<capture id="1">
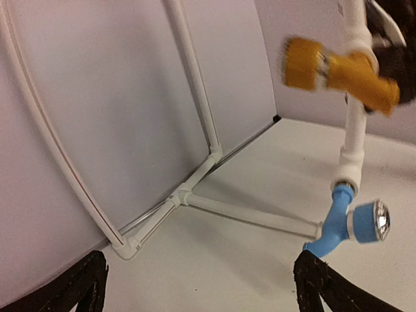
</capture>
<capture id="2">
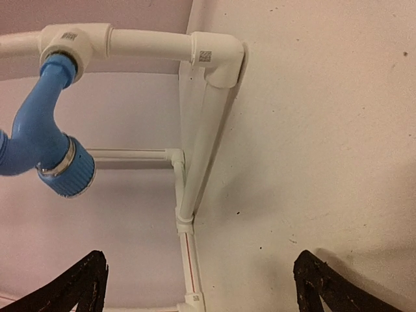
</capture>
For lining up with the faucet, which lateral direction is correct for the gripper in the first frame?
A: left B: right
B
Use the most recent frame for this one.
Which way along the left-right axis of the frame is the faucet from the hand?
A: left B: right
A
